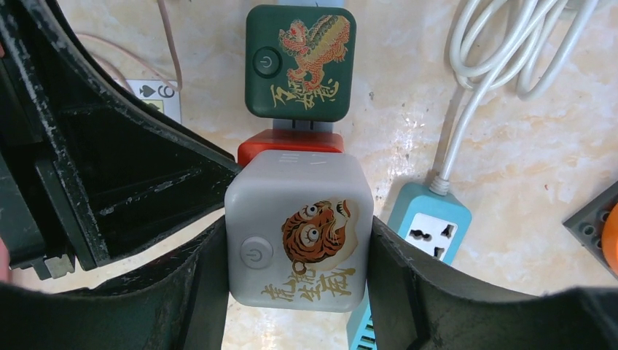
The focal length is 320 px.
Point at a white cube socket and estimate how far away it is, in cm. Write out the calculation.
Location: (299, 200)
Edges: (226, 226), (369, 234)
Size in pixels = sqrt((369 - 226)**2 + (234 - 226)**2) = 143 px
Physical size ~ 5.4 cm
Distance = focal length * physical size / size in pixels = 320 * 5.4 / 143 = 12.1 cm
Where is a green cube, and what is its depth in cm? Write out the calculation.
Location: (301, 36)
Edges: (246, 59), (352, 66)
Size in pixels = sqrt((352 - 246)**2 + (66 - 59)**2) = 106 px
Physical size ~ 5.4 cm
Distance = focal length * physical size / size in pixels = 320 * 5.4 / 106 = 16.3 cm
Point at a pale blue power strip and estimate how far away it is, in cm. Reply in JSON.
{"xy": [417, 200], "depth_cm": 23.2}
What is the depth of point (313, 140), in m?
0.17
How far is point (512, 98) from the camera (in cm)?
23.8
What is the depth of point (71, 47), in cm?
9.8
